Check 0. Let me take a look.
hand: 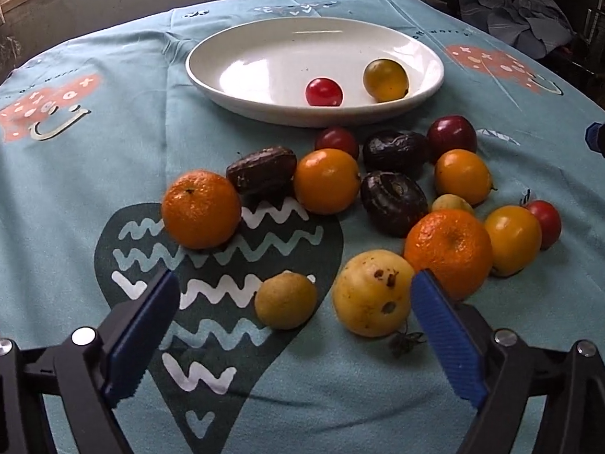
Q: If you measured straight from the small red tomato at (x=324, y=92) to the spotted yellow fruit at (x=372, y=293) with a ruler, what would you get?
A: Around 16.9 cm.
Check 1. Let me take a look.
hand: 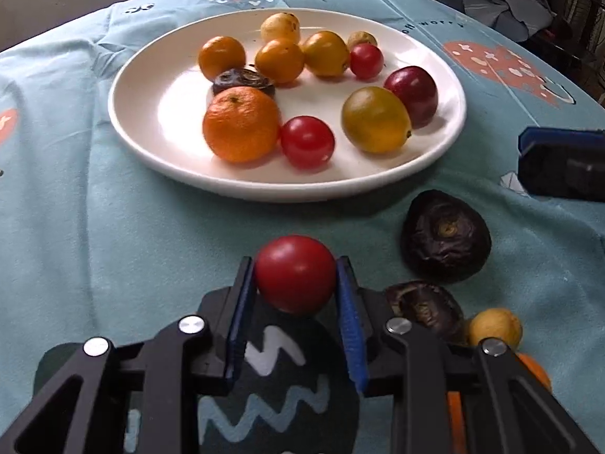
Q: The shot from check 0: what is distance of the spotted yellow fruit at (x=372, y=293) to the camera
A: Somewhere near 12.0 cm.
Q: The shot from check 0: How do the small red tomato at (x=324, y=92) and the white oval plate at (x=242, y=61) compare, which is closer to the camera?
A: Going with the small red tomato.
